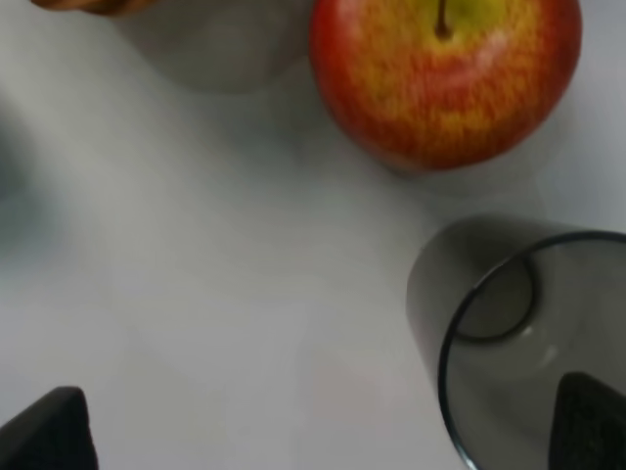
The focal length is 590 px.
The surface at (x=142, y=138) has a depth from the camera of 23.2 cm.
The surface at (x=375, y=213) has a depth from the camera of 23.2 cm.
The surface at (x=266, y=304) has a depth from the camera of 23.9 cm.
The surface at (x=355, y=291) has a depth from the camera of 23.6 cm.
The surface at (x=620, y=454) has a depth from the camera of 9.6 cm.
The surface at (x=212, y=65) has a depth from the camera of 22.8 cm.
